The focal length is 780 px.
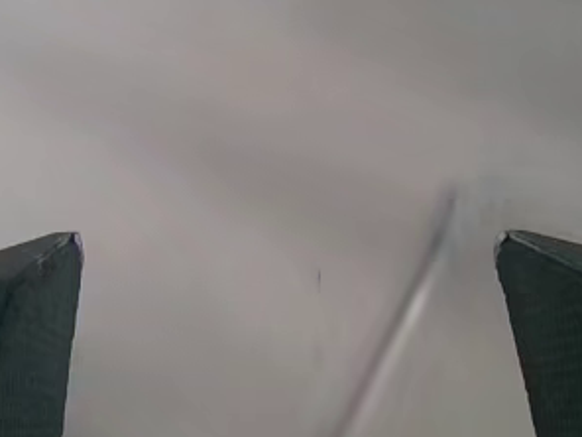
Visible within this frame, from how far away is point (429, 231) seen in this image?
228mm

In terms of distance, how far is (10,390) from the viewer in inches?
2.73

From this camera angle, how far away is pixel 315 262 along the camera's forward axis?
8.57 inches

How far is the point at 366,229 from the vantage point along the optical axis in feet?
0.74

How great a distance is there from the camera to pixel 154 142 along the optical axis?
0.23 meters

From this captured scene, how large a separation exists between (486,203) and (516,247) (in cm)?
13.8

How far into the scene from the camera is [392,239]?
0.23 meters

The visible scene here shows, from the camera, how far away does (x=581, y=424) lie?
0.267 ft

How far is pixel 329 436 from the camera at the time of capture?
0.611ft

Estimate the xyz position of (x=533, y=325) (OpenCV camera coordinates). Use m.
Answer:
(0.029, 0.013, 0.095)

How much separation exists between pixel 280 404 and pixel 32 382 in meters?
0.12

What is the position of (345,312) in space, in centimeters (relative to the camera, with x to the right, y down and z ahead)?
(1.4, 2.5, 21.0)

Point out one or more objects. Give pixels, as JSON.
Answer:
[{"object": "case", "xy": [443, 410]}]
